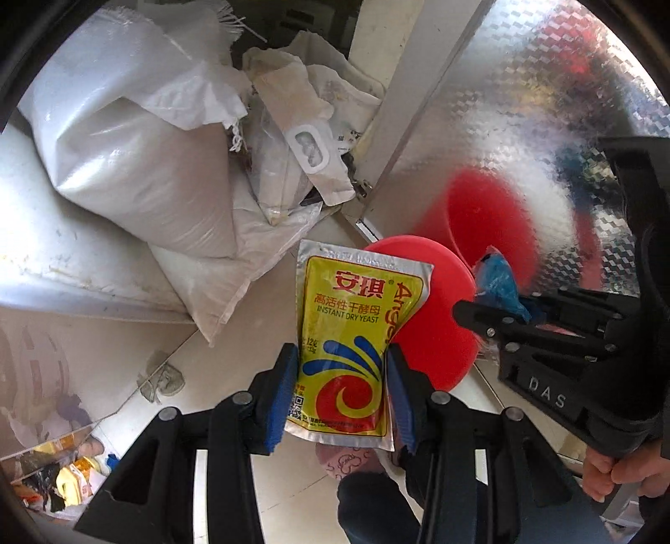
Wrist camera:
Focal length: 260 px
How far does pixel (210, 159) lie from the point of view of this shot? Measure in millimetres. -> 225 mm.
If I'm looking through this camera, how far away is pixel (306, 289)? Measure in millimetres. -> 122 mm.
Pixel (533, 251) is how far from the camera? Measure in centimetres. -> 21.6 cm.
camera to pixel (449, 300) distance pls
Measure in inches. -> 14.4 in.
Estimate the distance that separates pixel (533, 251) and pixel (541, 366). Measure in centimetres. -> 19.7 cm.
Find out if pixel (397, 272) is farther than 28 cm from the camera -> No.
